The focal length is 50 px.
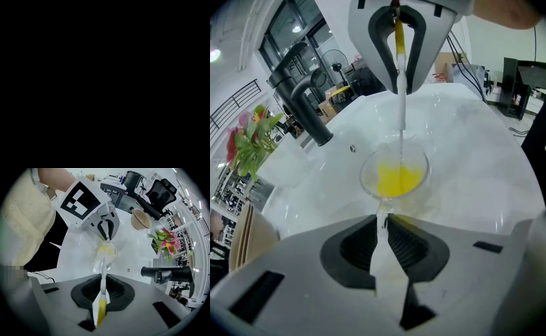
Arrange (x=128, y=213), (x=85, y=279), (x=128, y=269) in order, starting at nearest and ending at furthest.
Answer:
1. (x=85, y=279)
2. (x=128, y=269)
3. (x=128, y=213)

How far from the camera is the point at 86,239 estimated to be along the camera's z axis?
16.8cm

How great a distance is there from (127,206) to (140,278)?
1581 mm

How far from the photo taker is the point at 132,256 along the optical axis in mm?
189

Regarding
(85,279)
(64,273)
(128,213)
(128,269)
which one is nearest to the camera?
(85,279)

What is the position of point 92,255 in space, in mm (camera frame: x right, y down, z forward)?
(-42, 17, 164)

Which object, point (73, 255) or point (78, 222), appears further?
point (73, 255)

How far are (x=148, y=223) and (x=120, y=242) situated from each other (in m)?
0.19

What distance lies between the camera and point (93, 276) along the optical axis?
0.09 m

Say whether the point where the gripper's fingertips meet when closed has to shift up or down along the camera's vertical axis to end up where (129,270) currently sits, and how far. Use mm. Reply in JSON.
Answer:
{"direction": "down", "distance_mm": 27}

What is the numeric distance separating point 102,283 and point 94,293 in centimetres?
2.5

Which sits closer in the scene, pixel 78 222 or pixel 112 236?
pixel 78 222

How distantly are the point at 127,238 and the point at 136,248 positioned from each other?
6.5cm

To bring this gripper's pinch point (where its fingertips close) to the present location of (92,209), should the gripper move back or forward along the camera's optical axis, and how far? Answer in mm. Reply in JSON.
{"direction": "back", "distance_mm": 32}

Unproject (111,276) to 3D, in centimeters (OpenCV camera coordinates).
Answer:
(1.3, 5.2, 8.9)

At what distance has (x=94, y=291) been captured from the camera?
0.07m

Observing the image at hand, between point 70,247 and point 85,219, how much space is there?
4.47 inches

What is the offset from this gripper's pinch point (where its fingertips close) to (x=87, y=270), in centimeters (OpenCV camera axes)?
(-5.1, 1.4, 4.5)

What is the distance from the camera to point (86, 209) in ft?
0.24

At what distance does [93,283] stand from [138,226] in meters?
0.26

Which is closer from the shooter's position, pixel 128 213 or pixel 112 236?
pixel 112 236

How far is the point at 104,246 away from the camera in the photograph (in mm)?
163

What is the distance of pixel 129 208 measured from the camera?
3.141 ft

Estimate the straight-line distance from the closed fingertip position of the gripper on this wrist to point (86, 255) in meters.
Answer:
0.08

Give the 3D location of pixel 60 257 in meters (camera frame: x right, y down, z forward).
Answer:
(-0.153, 0.024, 0.137)

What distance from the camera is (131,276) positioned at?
0.17m

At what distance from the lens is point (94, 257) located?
16.3 cm
